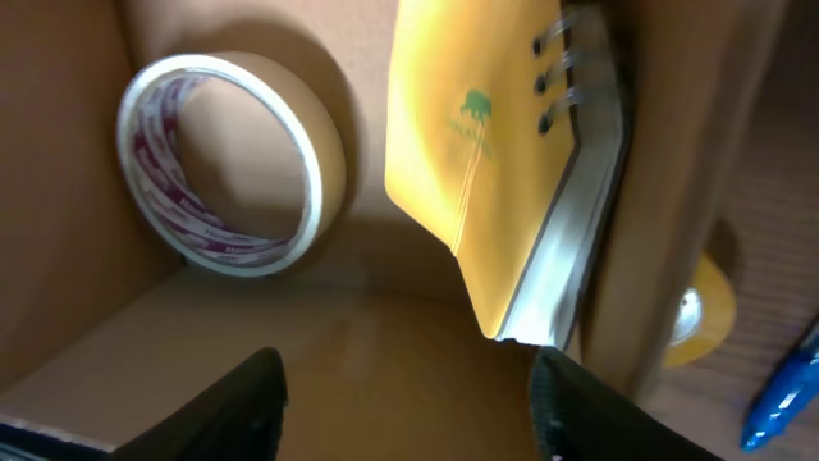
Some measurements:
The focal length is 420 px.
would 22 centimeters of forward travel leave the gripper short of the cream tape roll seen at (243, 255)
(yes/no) no
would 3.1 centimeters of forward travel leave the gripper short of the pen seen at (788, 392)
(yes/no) yes
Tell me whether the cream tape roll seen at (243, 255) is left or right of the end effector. left
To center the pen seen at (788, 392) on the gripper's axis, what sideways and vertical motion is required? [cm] right by 15.2 and down by 5.6
